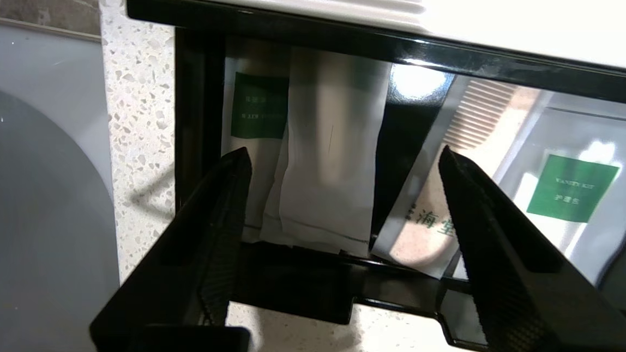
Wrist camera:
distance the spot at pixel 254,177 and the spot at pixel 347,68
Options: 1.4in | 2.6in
2.6in

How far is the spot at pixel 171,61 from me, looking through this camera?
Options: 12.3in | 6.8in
6.8in

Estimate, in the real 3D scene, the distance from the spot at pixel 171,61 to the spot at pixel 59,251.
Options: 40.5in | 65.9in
40.5in

